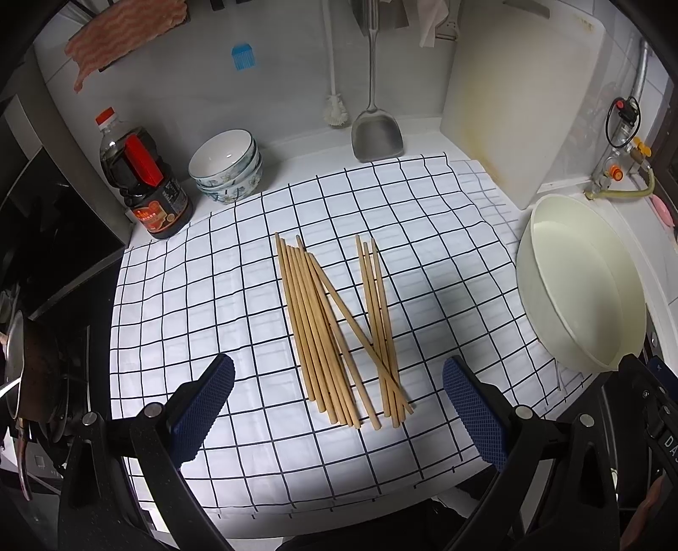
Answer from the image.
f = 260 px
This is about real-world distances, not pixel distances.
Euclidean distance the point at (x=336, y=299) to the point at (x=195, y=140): 38.2 centimeters
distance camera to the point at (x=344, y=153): 46.6 centimeters
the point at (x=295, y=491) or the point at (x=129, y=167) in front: The point at (x=295, y=491)
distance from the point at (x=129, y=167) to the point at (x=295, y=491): 49.3 centimeters
